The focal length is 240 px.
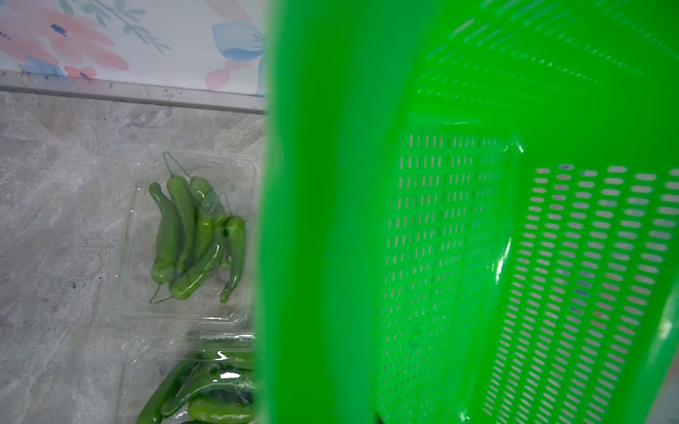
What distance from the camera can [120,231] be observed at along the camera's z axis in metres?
0.296

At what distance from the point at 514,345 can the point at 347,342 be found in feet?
0.561

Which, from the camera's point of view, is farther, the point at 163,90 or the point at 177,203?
the point at 163,90

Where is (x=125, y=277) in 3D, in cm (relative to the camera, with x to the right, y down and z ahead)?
(-24.0, 7.4, 28.7)

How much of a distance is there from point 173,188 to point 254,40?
0.189m

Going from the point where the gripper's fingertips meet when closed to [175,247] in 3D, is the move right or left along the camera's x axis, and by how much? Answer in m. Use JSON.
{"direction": "left", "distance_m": 0.168}

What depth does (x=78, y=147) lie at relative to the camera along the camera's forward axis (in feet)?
1.001

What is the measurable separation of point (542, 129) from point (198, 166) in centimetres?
36.9

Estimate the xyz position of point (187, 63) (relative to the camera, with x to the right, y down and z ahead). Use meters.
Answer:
(-0.181, -0.183, 0.314)

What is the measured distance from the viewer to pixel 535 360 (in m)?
0.204

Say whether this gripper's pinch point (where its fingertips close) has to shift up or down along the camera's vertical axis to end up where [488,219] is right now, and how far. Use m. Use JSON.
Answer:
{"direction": "up", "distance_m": 0.044}

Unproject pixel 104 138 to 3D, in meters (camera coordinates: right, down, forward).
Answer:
(-0.289, -0.090, 0.313)

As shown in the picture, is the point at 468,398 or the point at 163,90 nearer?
the point at 468,398

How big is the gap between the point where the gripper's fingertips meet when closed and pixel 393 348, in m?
0.108

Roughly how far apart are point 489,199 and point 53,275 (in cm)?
46.5

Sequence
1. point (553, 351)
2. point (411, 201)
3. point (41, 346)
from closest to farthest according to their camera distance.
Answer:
point (411, 201) < point (553, 351) < point (41, 346)

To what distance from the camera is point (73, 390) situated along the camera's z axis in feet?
0.848

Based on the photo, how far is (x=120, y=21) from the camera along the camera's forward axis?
26.0 cm

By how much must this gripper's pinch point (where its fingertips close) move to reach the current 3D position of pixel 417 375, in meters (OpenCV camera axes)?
(0.077, 0.076, 0.102)

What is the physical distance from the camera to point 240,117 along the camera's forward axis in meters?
0.347

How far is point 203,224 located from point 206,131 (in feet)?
0.466

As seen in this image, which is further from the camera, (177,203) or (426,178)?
(177,203)

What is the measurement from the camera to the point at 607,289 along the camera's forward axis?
17.3cm

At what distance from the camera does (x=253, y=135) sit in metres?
0.345

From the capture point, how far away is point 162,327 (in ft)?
0.934

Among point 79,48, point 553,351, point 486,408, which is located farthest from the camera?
point 79,48

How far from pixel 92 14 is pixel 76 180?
0.582 ft
